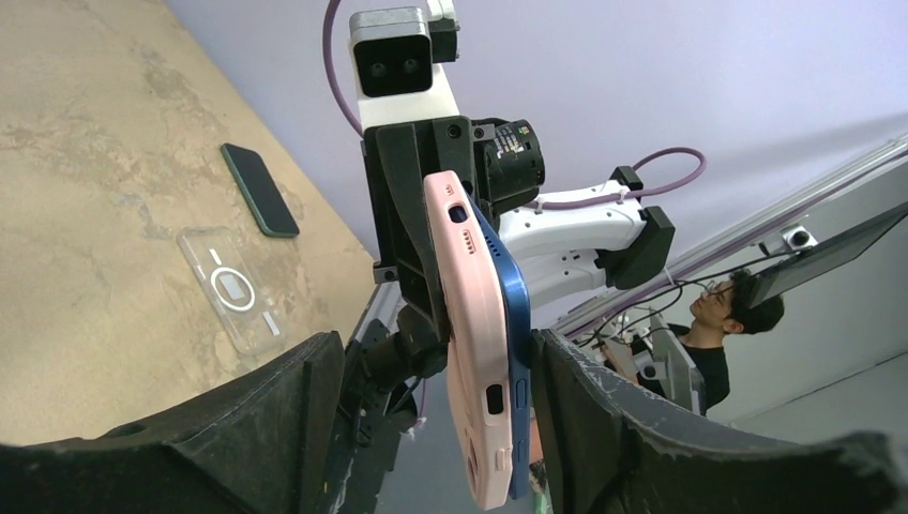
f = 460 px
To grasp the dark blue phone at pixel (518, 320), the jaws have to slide right.
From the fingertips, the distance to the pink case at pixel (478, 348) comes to 14 mm.
